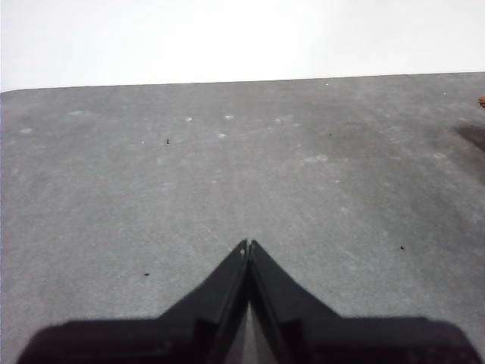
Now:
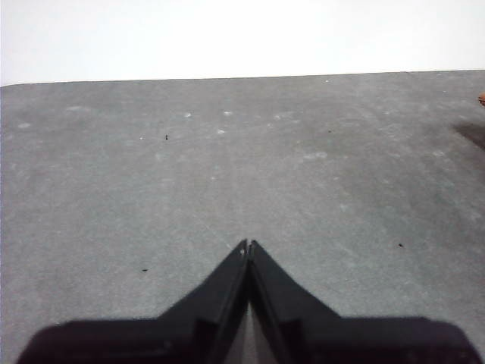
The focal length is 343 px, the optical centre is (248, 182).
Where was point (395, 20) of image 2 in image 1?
[395, 23]
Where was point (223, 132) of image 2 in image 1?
[224, 136]
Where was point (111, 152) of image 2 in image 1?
[113, 156]
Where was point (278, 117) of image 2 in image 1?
[279, 121]
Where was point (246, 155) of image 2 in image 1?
[247, 159]
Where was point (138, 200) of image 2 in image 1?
[139, 204]
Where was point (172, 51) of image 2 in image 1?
[172, 55]
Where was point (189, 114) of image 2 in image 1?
[189, 119]
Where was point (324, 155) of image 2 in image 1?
[325, 158]
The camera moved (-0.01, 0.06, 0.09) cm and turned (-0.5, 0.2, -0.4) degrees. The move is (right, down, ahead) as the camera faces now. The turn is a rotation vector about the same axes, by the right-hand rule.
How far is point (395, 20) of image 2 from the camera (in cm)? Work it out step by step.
Same point in image 1: (395, 23)
Lens distortion: small
With the camera's turn undone = (395, 23) rotated by (0.5, -0.2, 0.4) degrees = (395, 21)
Shift in y = 21 - 20 = 1 px, too small to triangulate
Depth: about 70.3 cm
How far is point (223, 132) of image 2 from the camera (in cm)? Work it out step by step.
Same point in image 1: (224, 136)
Lens distortion: small
With the camera's turn undone = (224, 136) rotated by (0.5, -0.2, 0.4) degrees = (223, 133)
Shift in y = 133 - 132 = 1 px, too small to triangulate
Depth: about 48.9 cm
